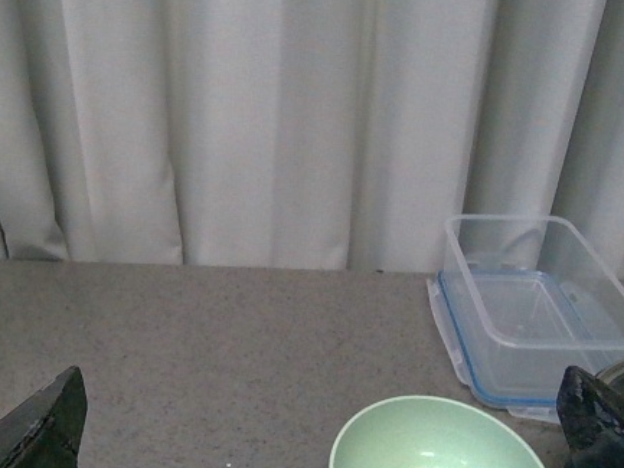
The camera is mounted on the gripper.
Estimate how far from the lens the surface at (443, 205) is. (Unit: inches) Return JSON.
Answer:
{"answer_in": 24.9}
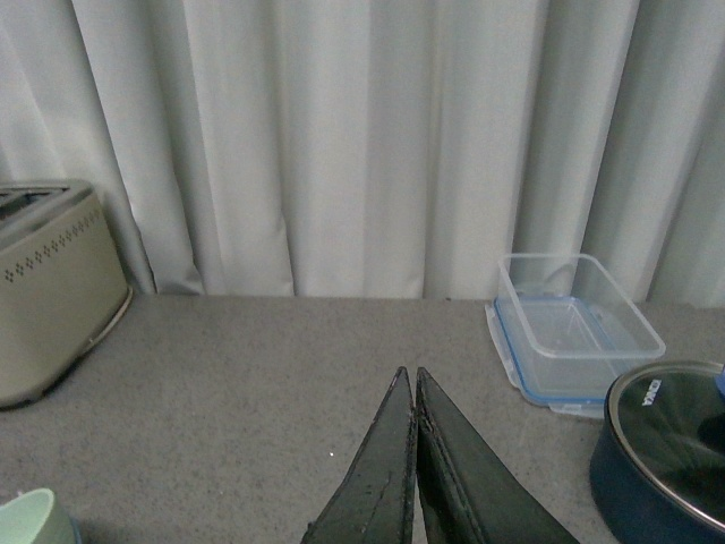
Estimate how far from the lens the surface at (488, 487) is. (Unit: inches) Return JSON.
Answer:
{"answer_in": 2.6}
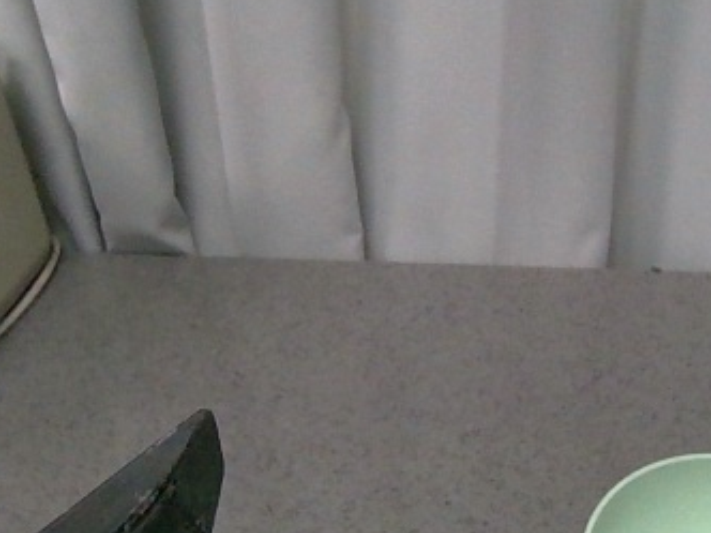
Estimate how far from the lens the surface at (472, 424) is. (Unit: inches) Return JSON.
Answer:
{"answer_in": 20.1}
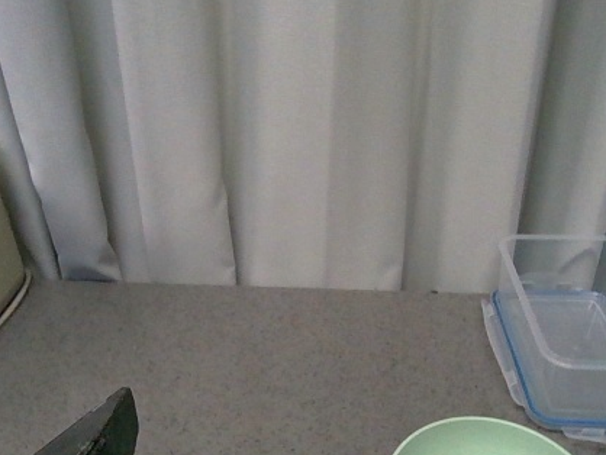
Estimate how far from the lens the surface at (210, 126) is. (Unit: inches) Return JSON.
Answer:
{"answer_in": 23.4}
